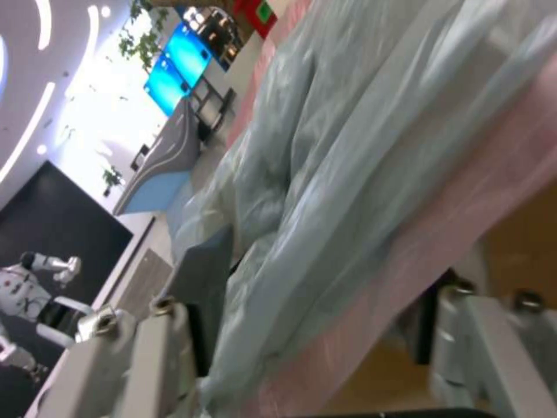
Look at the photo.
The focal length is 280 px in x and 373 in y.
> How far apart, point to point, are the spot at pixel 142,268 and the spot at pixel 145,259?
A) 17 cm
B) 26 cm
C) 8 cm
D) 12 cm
A
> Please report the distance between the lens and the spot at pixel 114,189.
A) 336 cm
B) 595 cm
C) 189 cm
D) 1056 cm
B
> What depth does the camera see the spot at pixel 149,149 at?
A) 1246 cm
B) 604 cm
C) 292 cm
B
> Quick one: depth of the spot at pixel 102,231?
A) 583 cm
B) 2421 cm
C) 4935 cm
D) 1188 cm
A
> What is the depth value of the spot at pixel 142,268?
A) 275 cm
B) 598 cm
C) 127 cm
B
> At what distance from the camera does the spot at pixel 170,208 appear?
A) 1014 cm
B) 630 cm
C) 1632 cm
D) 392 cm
B
